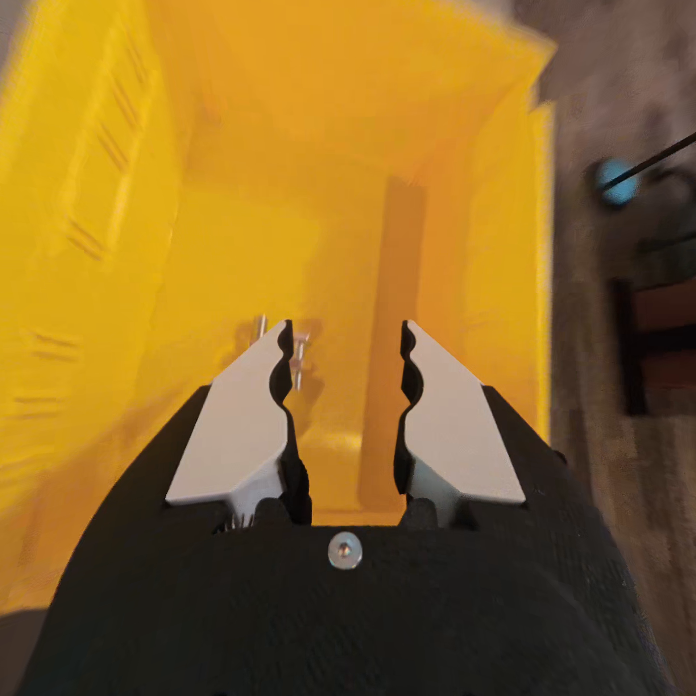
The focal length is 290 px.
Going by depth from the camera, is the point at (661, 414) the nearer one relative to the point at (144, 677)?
No
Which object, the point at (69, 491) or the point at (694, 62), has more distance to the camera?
The point at (694, 62)
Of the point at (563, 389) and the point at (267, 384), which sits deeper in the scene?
The point at (563, 389)
